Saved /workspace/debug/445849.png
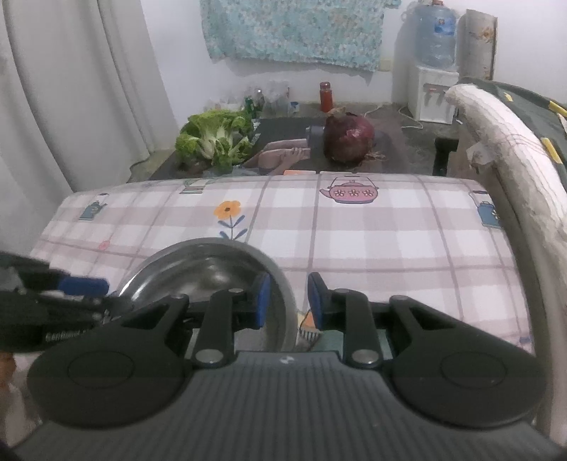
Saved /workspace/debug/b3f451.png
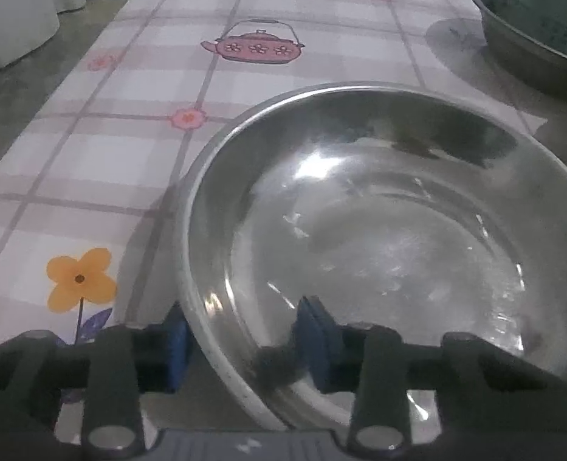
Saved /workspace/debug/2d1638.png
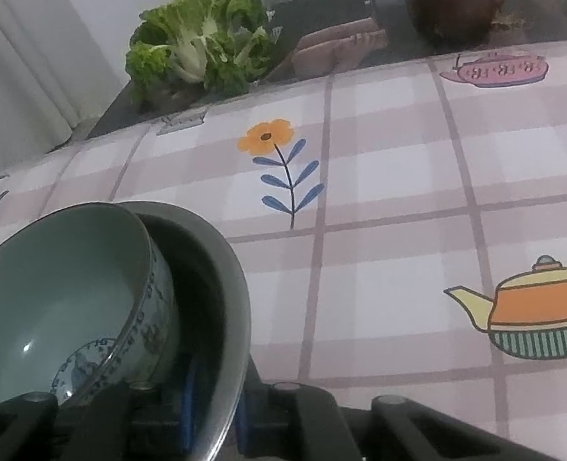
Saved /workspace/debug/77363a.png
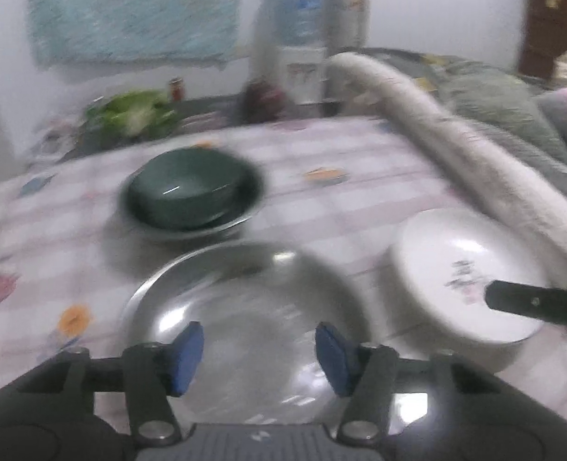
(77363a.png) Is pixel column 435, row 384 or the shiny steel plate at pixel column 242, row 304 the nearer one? Pixel column 435, row 384
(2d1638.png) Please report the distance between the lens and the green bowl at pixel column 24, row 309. 180 mm
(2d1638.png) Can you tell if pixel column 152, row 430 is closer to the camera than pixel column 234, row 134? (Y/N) Y
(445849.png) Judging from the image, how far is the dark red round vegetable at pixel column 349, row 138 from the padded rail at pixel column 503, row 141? 255 mm
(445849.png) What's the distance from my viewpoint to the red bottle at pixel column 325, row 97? 1625 mm
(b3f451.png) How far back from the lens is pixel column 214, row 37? 322 mm
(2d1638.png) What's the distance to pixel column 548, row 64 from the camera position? 262 mm
